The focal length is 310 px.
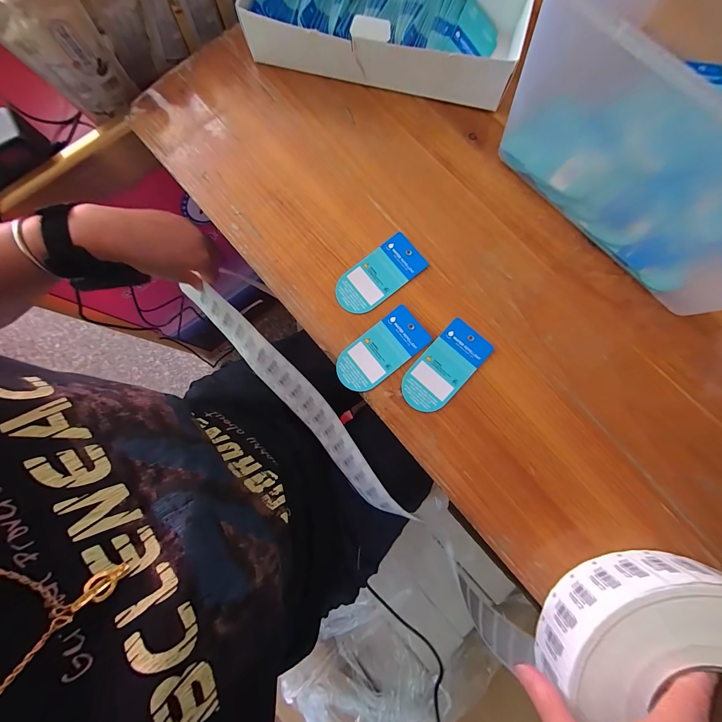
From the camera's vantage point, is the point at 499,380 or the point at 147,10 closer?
the point at 499,380

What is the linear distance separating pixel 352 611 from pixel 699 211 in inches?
29.53

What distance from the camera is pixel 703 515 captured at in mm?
264

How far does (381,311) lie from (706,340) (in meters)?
0.299

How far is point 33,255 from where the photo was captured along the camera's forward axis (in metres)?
0.272

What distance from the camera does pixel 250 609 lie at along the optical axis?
18.3cm

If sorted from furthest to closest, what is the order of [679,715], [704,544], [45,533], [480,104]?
[480,104] > [704,544] > [679,715] > [45,533]

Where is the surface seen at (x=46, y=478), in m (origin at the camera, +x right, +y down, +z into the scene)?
(-0.169, 0.063, 0.168)

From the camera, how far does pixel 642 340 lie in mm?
289

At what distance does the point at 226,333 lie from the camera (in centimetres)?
40.8

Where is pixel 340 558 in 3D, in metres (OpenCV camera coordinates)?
(-0.027, 0.249, 0.394)

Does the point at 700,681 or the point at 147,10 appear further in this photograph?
the point at 147,10

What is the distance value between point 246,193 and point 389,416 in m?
0.280

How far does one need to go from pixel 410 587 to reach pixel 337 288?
0.586 m

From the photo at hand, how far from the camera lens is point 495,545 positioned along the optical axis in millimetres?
275

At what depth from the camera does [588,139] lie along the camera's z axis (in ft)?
0.968

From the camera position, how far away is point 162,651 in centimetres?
14.4

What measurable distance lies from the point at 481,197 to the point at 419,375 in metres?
0.198

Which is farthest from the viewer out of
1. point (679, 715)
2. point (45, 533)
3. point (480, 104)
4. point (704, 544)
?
point (480, 104)

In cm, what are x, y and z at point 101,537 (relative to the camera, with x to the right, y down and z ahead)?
(-14.1, 9.5, 16.9)

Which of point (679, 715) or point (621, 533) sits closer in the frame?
point (679, 715)

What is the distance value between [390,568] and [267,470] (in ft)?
1.336

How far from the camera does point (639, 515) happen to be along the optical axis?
269mm
